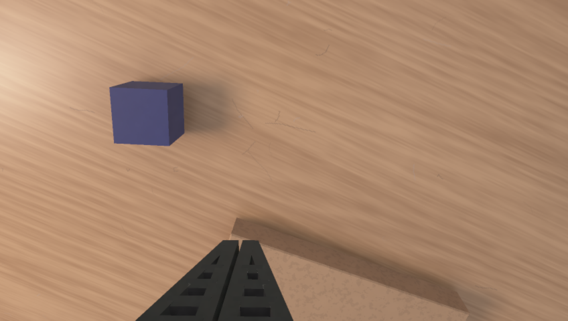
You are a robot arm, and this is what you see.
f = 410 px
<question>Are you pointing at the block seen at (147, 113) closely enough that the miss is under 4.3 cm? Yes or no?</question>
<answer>no</answer>
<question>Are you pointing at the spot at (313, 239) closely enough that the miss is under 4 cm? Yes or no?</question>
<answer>no</answer>
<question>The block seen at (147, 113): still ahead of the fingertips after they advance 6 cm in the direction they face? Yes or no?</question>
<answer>yes</answer>
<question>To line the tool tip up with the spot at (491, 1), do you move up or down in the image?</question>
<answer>up</answer>
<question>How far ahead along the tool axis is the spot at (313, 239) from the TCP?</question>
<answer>13.3 cm</answer>
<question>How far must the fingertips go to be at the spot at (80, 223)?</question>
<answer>19.2 cm</answer>
